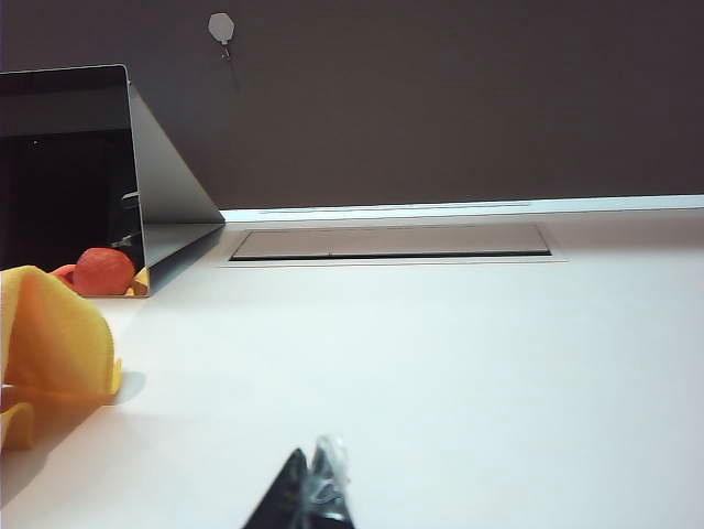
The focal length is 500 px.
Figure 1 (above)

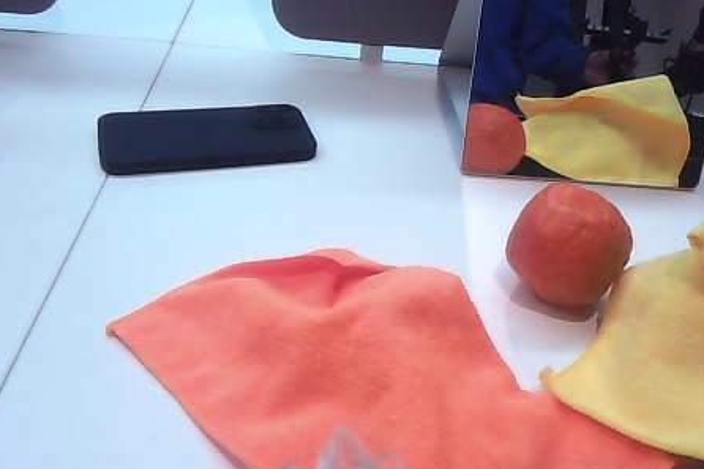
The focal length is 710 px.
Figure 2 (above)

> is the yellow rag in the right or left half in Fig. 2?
right
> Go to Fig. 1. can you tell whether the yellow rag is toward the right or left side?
left
